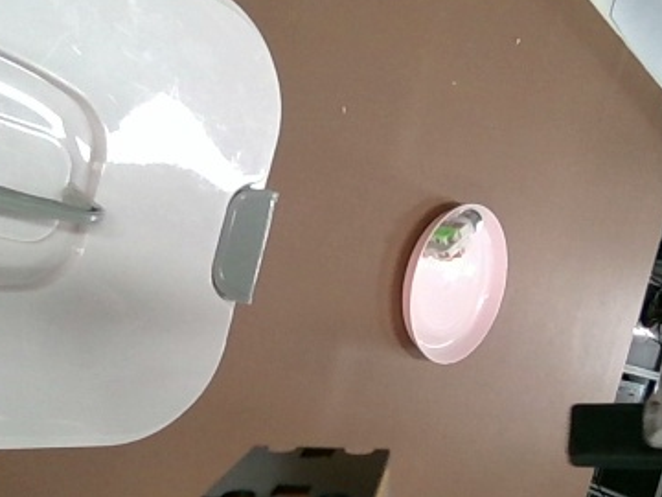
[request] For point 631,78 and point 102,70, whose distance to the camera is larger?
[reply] point 631,78
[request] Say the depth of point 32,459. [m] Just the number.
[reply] 0.489
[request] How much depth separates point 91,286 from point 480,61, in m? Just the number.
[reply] 0.446
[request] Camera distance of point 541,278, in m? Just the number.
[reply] 0.964
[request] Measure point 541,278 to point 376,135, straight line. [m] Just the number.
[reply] 0.402
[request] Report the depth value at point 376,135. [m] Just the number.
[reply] 0.682
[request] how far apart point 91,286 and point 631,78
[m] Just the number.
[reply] 0.950
